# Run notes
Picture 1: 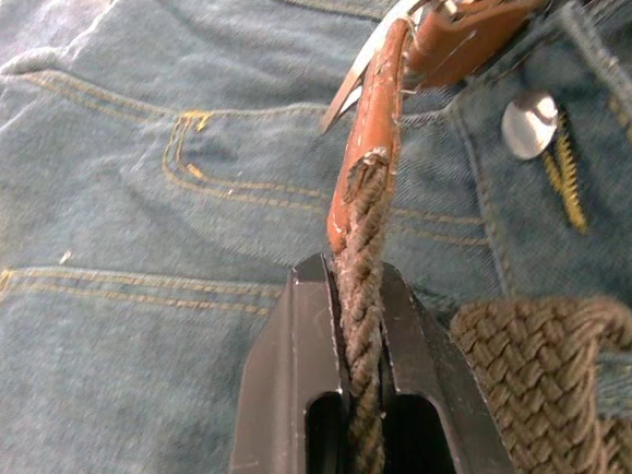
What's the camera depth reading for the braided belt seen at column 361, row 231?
Approx. 6.8 centimetres
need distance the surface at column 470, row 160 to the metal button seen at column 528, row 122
Approx. 1.8 centimetres
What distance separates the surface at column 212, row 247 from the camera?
Approx. 14.6 centimetres
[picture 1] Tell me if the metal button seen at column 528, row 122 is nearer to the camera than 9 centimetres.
No
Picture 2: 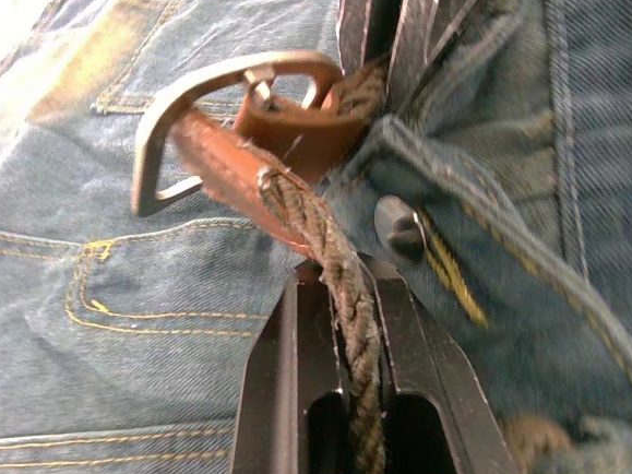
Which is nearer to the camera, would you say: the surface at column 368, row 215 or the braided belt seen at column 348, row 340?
The braided belt seen at column 348, row 340
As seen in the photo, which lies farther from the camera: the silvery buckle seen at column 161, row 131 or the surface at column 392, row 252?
The surface at column 392, row 252
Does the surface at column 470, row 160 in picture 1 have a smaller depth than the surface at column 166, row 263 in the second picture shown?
Yes
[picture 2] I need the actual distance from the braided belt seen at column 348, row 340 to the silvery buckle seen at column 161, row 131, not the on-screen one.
Approx. 4.8 centimetres
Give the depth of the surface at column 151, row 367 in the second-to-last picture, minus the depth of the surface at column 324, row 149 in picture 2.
4.1 centimetres
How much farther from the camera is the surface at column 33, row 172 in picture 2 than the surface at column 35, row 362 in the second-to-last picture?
6.8 centimetres
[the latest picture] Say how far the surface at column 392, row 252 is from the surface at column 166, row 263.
Approx. 8.7 centimetres
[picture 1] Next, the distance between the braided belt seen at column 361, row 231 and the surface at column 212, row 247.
Approx. 8.9 centimetres
